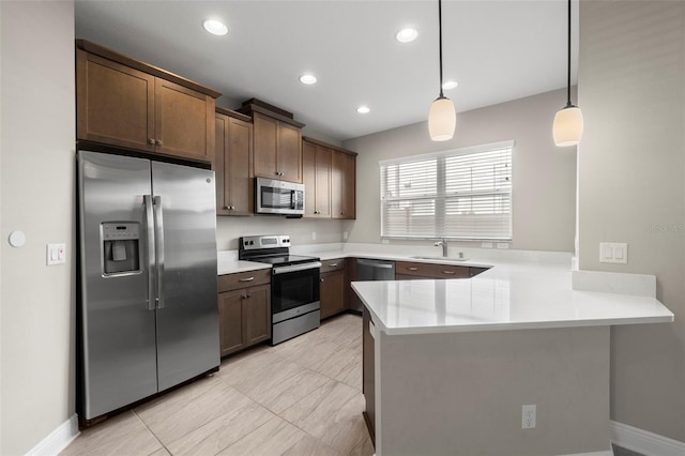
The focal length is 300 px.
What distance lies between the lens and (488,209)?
3.71m

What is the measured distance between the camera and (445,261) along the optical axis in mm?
3490

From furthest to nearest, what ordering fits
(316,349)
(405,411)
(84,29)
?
(316,349), (84,29), (405,411)

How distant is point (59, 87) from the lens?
1.78 m

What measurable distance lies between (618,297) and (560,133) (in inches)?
36.1

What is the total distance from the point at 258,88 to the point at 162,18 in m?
1.12

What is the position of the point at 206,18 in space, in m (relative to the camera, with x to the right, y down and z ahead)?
(-0.95, -1.46, 2.07)

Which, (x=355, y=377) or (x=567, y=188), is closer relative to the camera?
(x=355, y=377)

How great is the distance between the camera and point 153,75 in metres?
2.29

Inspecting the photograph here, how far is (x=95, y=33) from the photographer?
7.23 feet

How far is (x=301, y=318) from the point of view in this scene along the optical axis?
3.46 m

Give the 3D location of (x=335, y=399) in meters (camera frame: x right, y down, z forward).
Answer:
(-0.05, 1.27, 2.19)

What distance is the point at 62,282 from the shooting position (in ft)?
5.85

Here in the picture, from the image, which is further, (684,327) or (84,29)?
(84,29)

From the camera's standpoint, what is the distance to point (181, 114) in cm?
246

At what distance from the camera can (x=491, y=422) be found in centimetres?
150

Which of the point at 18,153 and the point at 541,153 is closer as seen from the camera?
the point at 18,153

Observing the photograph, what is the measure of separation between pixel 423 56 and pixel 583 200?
5.52ft

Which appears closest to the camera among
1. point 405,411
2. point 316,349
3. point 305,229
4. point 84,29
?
point 405,411

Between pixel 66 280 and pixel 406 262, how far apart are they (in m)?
3.11

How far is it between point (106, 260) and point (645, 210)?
3.21m

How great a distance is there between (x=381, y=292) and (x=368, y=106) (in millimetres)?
2711

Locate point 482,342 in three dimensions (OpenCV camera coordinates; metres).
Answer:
(0.70, 0.57, 1.49)
